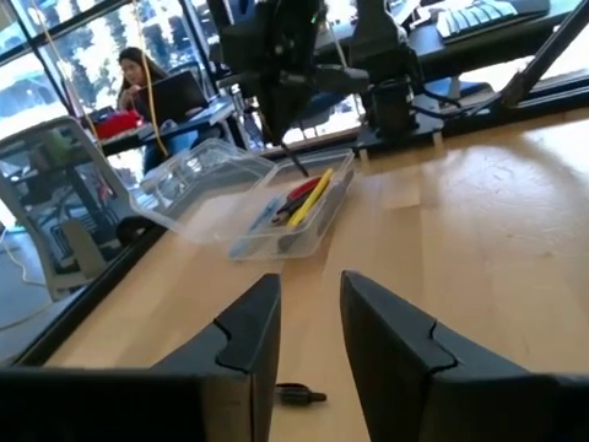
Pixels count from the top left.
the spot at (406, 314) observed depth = 80 millimetres
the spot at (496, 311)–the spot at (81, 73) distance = 4192 millimetres
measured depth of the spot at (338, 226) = 490 millimetres
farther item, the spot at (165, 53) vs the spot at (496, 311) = The spot at (165, 53)
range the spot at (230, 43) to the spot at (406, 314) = 352 millimetres
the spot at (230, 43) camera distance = 368 millimetres
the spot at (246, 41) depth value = 364 millimetres
